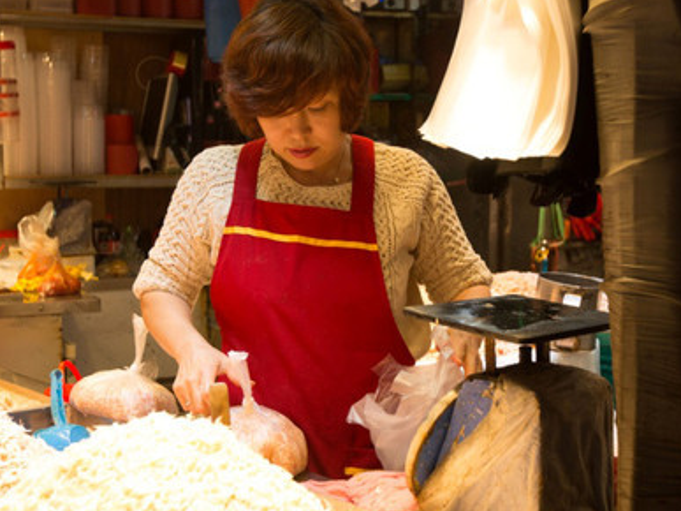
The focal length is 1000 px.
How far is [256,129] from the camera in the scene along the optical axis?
91.2 inches

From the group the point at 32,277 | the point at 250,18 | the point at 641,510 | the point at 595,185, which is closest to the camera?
the point at 641,510

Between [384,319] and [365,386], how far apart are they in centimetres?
15

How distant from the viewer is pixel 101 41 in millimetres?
5679

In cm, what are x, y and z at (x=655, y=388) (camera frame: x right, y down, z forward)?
(33, 14, 106)

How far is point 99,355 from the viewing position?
5162 mm

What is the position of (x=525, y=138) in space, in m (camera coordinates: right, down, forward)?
(0.21, -0.13, 1.14)

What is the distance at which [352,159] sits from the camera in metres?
2.25

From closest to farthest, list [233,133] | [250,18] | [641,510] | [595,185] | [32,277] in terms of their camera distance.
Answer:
[641,510] < [595,185] < [250,18] < [32,277] < [233,133]

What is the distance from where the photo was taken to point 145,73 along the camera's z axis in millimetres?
5894

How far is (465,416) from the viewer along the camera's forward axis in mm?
1347

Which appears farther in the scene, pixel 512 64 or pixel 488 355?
pixel 488 355

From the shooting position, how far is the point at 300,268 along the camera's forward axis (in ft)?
7.11

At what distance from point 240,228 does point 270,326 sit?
230mm

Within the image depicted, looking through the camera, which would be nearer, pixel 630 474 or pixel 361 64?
pixel 630 474

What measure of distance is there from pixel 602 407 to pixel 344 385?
89 centimetres

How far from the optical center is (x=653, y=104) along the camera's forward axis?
3.40 feet

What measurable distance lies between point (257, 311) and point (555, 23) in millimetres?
1178

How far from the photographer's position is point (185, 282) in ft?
7.41

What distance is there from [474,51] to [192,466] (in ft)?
2.07

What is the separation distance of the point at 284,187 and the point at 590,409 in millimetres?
1079

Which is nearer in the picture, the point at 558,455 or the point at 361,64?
the point at 558,455

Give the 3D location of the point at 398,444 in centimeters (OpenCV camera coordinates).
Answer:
(10, 32, 172)
